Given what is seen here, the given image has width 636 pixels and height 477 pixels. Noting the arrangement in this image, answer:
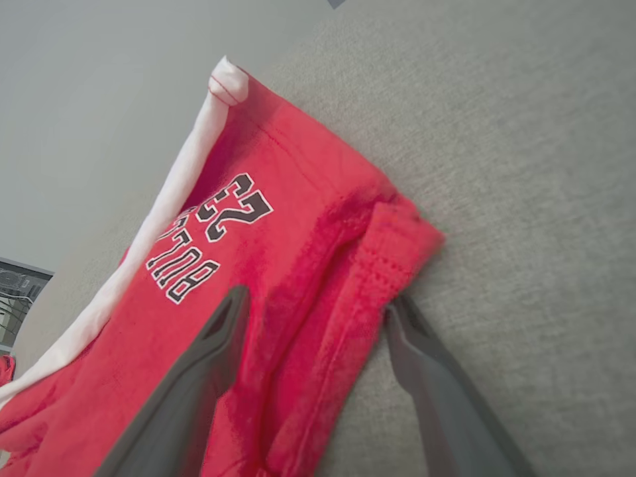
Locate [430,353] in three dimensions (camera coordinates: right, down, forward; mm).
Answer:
(25, 26, 71)

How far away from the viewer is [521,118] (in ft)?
0.294

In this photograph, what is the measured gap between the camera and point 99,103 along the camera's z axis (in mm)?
531

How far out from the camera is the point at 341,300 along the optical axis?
0.094m

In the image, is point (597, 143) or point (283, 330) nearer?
point (597, 143)

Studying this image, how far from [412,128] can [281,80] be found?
4.83 inches

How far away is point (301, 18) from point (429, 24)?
0.403 m

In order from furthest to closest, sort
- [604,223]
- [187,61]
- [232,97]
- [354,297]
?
1. [187,61]
2. [232,97]
3. [354,297]
4. [604,223]

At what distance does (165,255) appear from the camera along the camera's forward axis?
5.93 inches

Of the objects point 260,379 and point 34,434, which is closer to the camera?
point 260,379

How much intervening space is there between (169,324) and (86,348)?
9.8 cm

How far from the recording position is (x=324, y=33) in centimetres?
19.8

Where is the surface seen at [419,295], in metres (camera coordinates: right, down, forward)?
(0.027, 0.015, 0.087)

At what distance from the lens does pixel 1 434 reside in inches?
6.63

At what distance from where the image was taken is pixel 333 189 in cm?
10.8

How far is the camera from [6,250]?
0.802m

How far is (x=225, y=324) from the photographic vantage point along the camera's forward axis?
3.39 inches

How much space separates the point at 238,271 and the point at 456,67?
0.103 m

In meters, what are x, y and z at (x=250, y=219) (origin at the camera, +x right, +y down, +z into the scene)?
(-0.028, -0.008, 0.136)

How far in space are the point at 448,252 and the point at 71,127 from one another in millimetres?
683

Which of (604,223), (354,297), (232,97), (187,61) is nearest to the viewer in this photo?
(604,223)

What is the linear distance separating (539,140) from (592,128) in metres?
0.011
